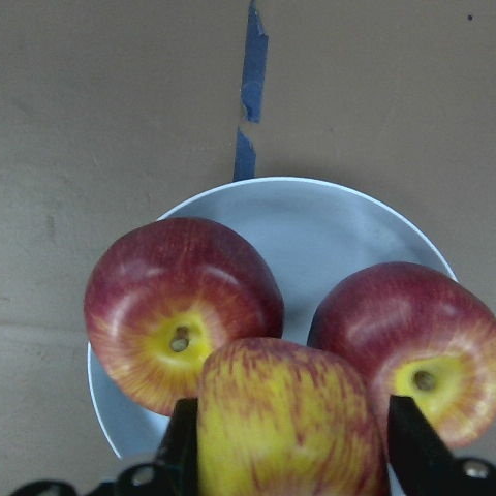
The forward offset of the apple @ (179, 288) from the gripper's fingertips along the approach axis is 1.0 centimeters.
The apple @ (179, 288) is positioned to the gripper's left.
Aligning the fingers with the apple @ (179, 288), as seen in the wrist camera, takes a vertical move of 4.3 centimeters up.
